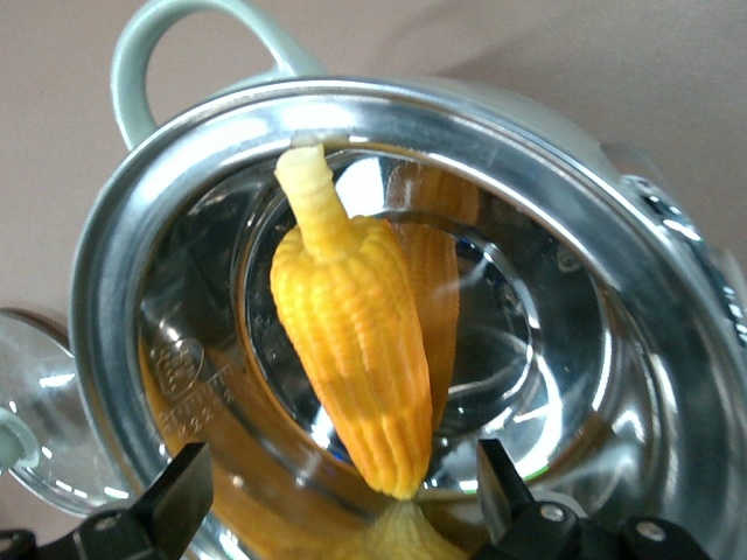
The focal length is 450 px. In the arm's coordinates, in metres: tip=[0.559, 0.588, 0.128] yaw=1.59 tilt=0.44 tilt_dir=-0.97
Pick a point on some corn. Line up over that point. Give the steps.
Corn: pixel (351, 333)
Going straight down, the gripper lands at: (362, 420)
Offset right in the picture: about 0.000 m
Offset up in the picture: about 0.043 m
Picture right, in the arm's axes = (cos(yaw), sin(yaw)) = (cos(1.59), sin(1.59)) = (-0.019, 1.000)
Picture up, in the arm's axes = (-sin(yaw), cos(yaw)) = (-1.000, -0.019)
Move = offset right * picture right + offset up * picture up = 0.000 * (-0.019, 1.000) + 0.043 * (-1.000, -0.019) = (-0.043, -0.001) m
New position = tip + move = (0.559, 0.588) + (-0.043, -0.001) = (0.516, 0.587) m
Length of the move = sqrt((-0.043)^2 + (-0.001)^2) = 0.043 m
Lined up already (within 0.02 m)? 0.043 >= 0.02, so no
